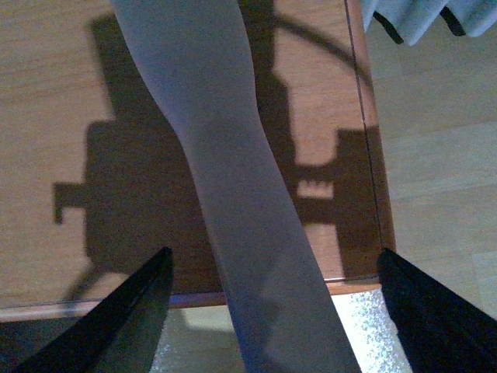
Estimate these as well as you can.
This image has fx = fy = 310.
Prompt: How far left or right of the fingertips is the brush handle near <266, 268>?
Response: 2mm to the left

